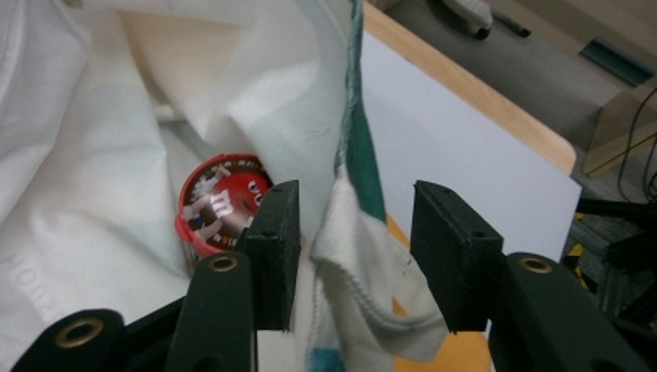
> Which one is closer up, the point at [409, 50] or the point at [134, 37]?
The point at [134, 37].
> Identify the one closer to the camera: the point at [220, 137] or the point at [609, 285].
The point at [220, 137].
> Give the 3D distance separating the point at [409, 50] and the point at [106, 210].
41.1 cm.
